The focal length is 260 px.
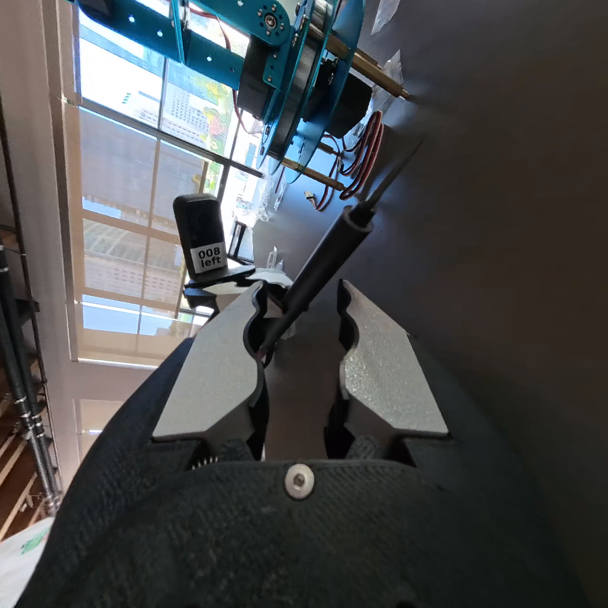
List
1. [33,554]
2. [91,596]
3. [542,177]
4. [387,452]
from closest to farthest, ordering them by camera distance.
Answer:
1. [91,596]
2. [387,452]
3. [542,177]
4. [33,554]

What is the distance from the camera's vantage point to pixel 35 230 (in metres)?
2.93

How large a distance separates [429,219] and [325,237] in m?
0.05

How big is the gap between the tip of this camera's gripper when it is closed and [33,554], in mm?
260

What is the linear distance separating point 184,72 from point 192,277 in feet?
11.56

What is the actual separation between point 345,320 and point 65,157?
12.723 feet

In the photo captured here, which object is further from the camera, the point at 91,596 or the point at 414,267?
the point at 414,267

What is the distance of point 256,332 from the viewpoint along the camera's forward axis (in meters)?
0.10

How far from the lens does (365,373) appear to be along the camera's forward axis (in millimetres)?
79

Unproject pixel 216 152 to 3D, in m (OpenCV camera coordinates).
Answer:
(-1.069, -1.840, 3.104)

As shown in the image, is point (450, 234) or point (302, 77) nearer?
point (450, 234)

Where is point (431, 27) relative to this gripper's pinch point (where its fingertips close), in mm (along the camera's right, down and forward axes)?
(82, -161, 7)

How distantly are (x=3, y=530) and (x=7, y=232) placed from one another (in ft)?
15.05

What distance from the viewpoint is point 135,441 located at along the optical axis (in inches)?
2.39

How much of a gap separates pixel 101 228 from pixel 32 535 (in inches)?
162.79

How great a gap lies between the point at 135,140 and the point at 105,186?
0.68 m

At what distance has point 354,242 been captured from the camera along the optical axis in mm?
118

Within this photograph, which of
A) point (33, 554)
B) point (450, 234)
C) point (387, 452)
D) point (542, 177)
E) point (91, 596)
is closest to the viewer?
point (91, 596)

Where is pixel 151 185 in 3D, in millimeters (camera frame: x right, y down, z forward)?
(-1890, -1473, 3169)

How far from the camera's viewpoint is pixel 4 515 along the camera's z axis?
3954 millimetres

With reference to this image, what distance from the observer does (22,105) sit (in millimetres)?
2336

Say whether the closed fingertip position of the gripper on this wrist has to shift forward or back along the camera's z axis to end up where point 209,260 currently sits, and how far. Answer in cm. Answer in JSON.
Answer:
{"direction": "forward", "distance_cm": 13.5}

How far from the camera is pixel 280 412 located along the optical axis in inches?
9.73

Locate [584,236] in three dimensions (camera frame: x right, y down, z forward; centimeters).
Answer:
(8.0, -1.9, 7.3)

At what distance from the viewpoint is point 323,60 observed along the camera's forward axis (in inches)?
6.33

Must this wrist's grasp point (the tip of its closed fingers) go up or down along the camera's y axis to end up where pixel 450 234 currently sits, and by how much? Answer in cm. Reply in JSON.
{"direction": "up", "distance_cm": 1.8}
